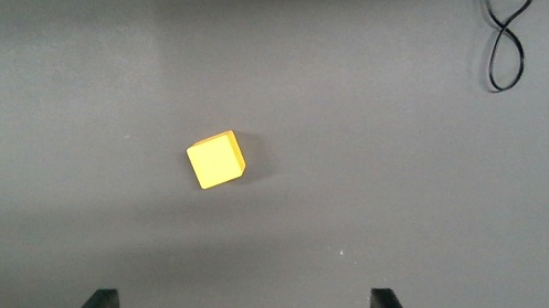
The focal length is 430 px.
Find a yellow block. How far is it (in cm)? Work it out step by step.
Location: (215, 157)
Endpoints: (209, 138), (224, 181)
Size in pixels = sqrt((224 - 209)**2 + (181 - 138)**2) = 46 px
True size ~ 5.2 cm
Distance = focal length * true size / size in pixels = 430 * 5.2 / 46 = 48.6 cm
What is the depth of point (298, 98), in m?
0.52
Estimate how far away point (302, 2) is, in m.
0.50
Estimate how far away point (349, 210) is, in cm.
54.0
